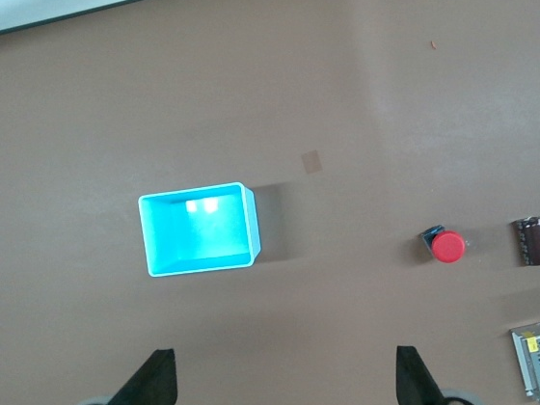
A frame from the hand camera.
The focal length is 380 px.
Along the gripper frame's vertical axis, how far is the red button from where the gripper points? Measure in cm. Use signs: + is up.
0.5

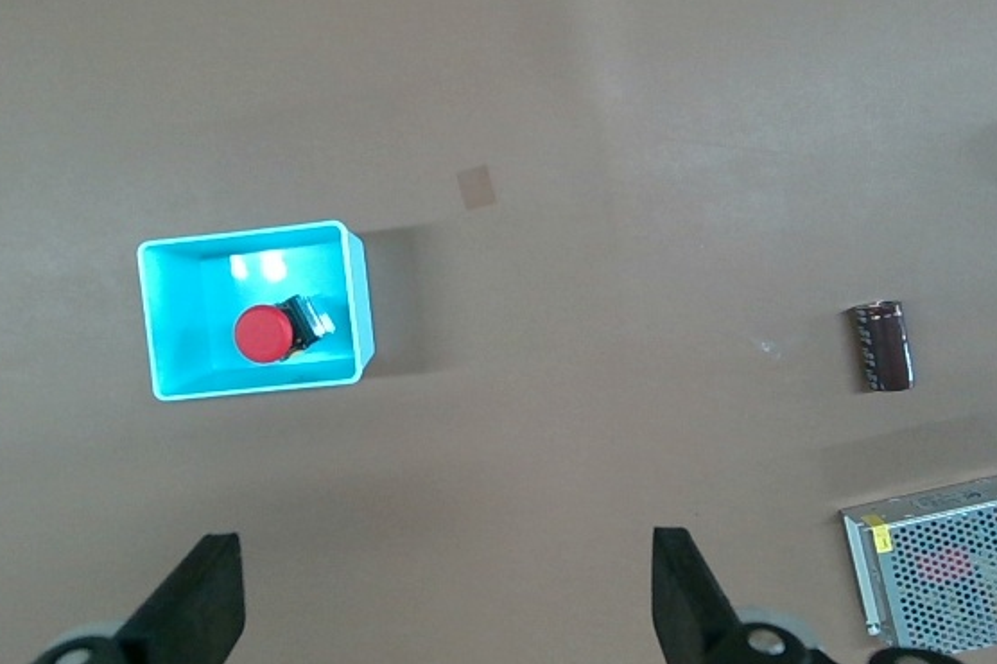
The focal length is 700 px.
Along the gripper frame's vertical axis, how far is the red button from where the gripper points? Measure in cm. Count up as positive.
0.6

